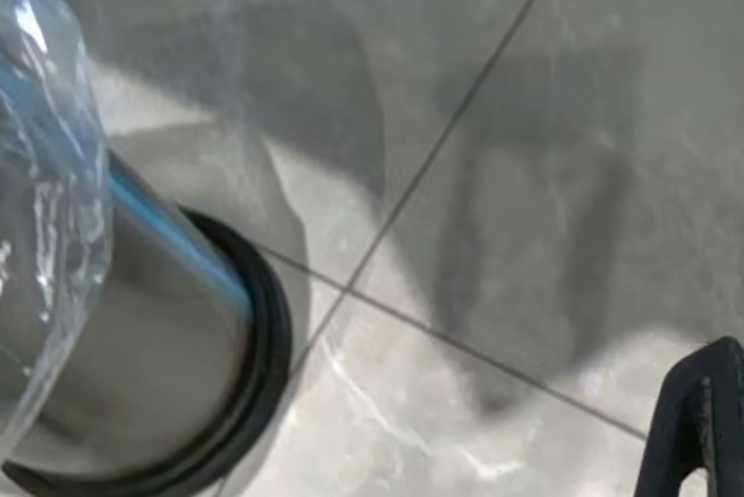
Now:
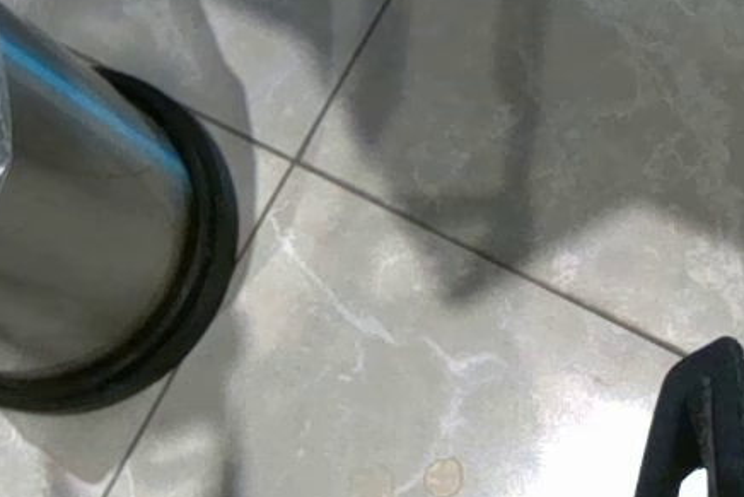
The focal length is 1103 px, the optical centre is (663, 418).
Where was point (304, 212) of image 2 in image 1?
[352, 335]
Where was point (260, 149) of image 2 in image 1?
[315, 279]
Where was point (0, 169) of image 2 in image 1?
[98, 278]
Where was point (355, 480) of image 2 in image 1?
out of view
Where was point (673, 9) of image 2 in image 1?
[690, 157]
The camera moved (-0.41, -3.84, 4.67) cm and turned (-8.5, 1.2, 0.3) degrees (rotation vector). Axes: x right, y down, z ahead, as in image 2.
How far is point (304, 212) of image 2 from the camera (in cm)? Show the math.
In image 1: (352, 335)
Lens distortion: small
With the camera's turn undone = (352, 335) rotated by (8.5, -1.2, -0.3) degrees = (319, 168)
Shift in y = 168 − 212 = -44 px
Pixels from centre = 168 − 418 = -250 px
Depth = (focal length × move down − pixels from centre × move ahead) / shift = (1103 × (-3.84) − (-250) × 4.67) / (-44) = (-4235.52 − (-1167.5)) / (-44) = -3068.02 / (-44) = 69.7 cm
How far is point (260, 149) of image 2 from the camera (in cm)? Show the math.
In image 1: (315, 279)
Lens distortion: small
With the camera's turn undone = (315, 279) rotated by (8.5, -1.2, -0.3) degrees = (277, 109)
Shift in y = 109 − 149 = -40 px
Pixels from centre = 109 − 418 = -309 px
Depth = (focal length × move down − pixels from centre × move ahead) / shift = (1103 × (-3.84) − (-309) × 4.67) / (-40) = (-4235.52 − (-1443.03)) / (-40) = -2792.49 / (-40) = 69.8 cm
